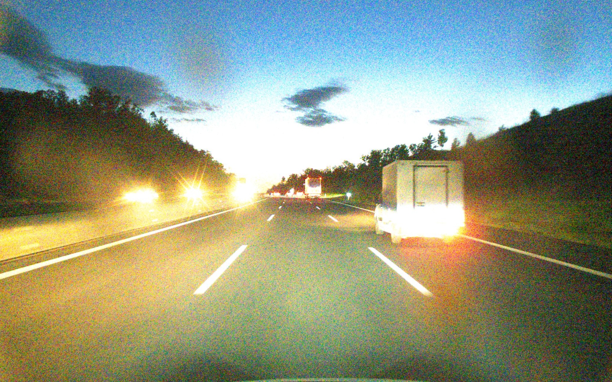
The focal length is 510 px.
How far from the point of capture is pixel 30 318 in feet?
19.9

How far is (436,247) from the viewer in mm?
13425

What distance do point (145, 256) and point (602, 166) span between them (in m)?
27.2

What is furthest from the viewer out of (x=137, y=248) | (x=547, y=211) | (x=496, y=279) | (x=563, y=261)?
(x=547, y=211)

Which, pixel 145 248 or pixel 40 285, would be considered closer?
pixel 40 285

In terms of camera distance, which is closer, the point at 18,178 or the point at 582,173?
the point at 582,173

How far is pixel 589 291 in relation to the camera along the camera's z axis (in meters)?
7.88

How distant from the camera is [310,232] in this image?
1848 cm

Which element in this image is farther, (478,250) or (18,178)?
(18,178)

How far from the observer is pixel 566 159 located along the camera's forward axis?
32.5 m

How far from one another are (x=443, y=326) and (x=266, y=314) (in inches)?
83.1

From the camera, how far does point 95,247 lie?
13.1 metres

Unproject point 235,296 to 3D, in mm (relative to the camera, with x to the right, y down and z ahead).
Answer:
(-1094, 1494, 7431)

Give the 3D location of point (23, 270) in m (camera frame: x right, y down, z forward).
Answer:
(-5.27, 1.44, 9.43)

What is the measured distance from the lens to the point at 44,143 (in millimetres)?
74919

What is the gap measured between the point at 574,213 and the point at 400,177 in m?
12.3

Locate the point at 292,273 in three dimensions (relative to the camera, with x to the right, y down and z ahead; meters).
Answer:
(-0.35, 1.49, 9.41)

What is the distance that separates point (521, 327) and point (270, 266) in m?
5.44

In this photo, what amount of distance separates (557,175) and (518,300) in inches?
1158

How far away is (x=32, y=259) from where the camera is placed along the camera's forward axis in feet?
35.4

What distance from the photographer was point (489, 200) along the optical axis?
124 ft

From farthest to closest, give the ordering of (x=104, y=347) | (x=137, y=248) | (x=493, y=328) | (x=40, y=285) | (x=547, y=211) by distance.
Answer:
(x=547, y=211) > (x=137, y=248) > (x=40, y=285) > (x=493, y=328) > (x=104, y=347)

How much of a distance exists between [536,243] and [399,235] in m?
4.14
